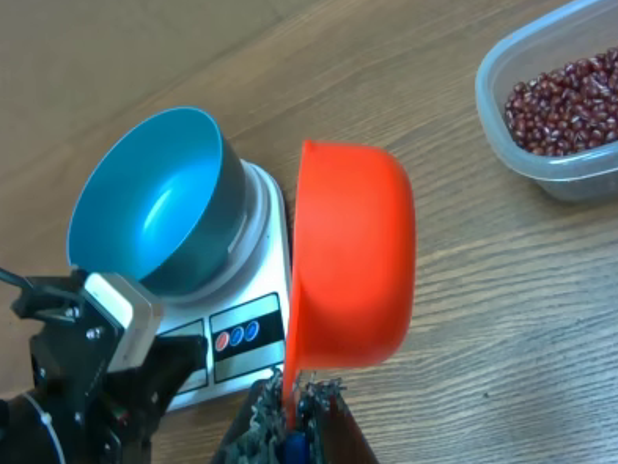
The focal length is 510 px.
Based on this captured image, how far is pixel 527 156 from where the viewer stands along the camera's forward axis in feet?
0.929

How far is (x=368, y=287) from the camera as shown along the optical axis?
0.302 feet

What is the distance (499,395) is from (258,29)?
1.639 feet

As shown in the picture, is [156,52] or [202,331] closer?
[202,331]

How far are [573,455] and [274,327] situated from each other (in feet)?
0.677

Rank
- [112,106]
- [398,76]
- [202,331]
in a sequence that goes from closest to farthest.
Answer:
1. [202,331]
2. [398,76]
3. [112,106]

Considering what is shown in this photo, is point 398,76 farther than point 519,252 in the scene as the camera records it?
Yes

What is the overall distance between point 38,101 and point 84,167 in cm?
11.2

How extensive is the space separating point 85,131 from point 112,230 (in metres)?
0.343

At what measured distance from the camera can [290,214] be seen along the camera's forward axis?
0.455 m

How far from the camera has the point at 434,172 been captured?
1.311 feet

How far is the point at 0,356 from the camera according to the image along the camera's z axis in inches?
23.14

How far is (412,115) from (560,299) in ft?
0.655

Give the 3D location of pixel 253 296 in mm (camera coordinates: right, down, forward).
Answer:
(-43, 51, 407)

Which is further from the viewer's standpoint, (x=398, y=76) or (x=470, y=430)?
(x=398, y=76)

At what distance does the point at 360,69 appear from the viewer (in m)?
0.497

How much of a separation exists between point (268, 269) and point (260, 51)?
31.3 centimetres

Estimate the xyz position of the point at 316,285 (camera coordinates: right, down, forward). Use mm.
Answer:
(1, 9, 91)

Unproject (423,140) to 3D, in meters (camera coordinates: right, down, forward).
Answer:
(0.095, -0.075, 0.420)

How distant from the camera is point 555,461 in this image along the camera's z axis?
0.276m

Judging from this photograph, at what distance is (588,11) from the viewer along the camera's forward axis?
0.312 m

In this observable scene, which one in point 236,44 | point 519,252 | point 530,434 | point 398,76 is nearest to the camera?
point 530,434

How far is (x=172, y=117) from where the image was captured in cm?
43.9
